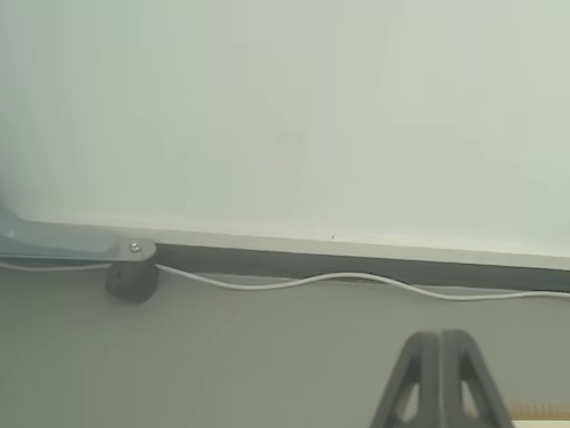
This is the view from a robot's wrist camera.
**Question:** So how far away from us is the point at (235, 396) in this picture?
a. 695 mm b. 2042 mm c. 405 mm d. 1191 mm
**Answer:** a.

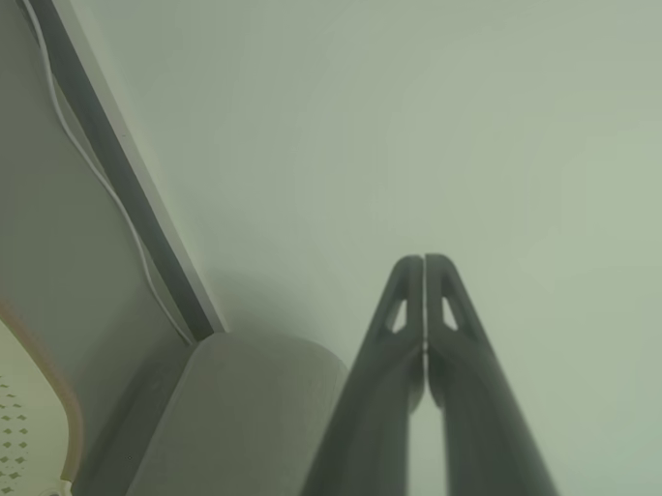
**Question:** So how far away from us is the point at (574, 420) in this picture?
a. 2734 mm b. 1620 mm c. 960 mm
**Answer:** c.

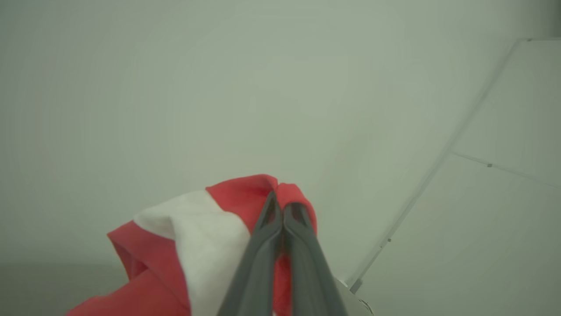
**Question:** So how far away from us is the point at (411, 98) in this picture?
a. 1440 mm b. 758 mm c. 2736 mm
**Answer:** b.

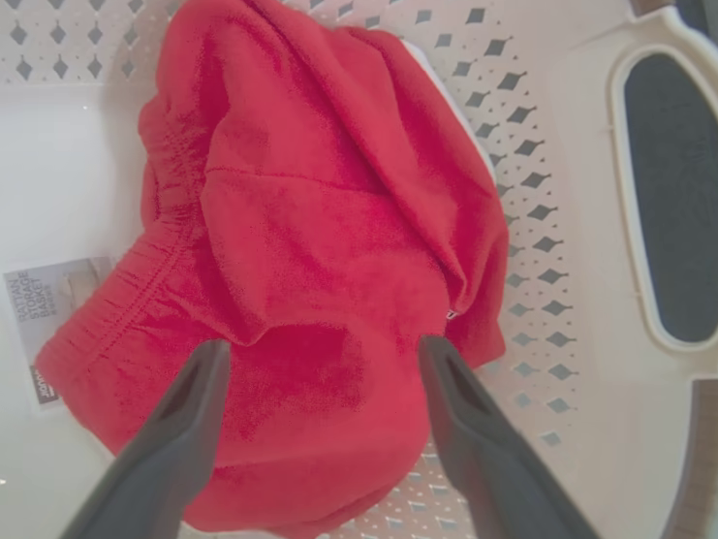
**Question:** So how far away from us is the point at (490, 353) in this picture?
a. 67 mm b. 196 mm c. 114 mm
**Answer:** b.

